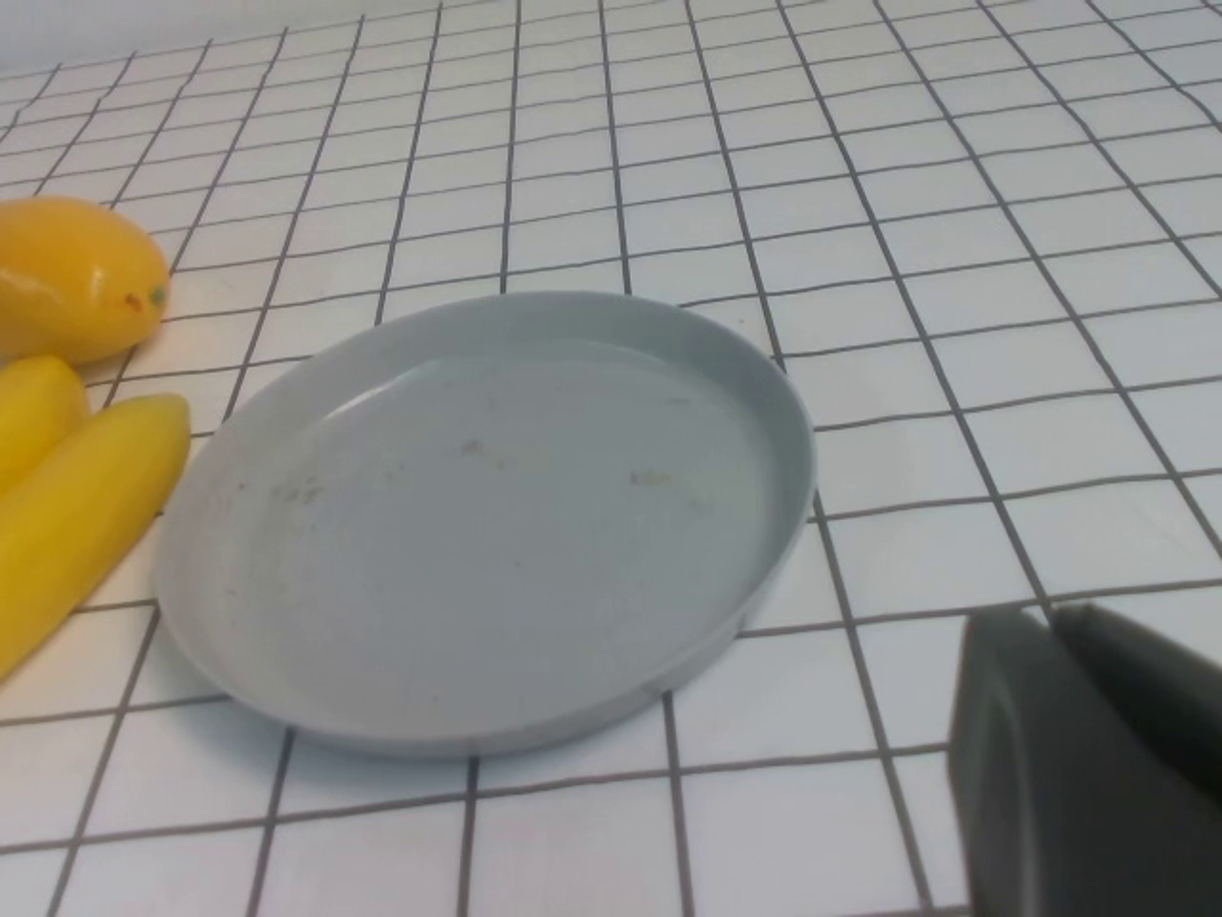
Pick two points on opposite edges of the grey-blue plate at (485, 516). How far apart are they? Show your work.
True span ~ 18.8 cm
Edge pixels: (163, 524), (804, 524)
Apparent span = 804 - 163 = 641 px
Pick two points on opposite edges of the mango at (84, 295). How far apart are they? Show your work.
True span ~ 6.2 cm
Edge pixels: (84, 201), (84, 365)
Apparent span = 365 - 201 = 164 px
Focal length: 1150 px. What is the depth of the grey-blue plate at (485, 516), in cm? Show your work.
Distance from the camera = focal length * true span / apparent span = 1150 * 18.8 / 641 = 33.7 cm
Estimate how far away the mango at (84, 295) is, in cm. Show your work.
Distance from the camera = focal length * true span / apparent span = 1150 * 6.2 / 164 = 43.5 cm
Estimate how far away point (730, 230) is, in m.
0.479
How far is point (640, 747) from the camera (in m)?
0.285
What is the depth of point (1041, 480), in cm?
34.1
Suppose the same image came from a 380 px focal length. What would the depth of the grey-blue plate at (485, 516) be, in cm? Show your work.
Distance from the camera = focal length * true span / apparent span = 380 * 18.8 / 641 = 11.1 cm
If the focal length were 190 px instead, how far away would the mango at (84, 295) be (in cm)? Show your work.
Distance from the camera = focal length * true span / apparent span = 190 * 6.2 / 164 = 7.2 cm
